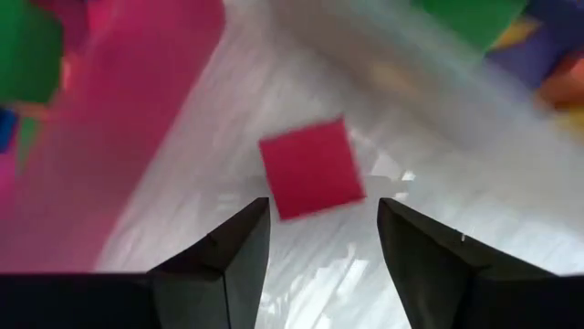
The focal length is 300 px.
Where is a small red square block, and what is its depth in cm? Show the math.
Position in the image: (305, 164)
Opposite edges: (268, 181), (352, 158)
Size in the image = √((352 − 268)² + (181 − 158)²) = 87 px
Actual size ≈ 3.3 cm
Distance = focal length × actual size / size in the image = 300 × 3.3 / 87 = 11.4 cm
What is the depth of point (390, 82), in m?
0.13
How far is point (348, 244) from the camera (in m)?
0.13
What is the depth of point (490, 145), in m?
0.13
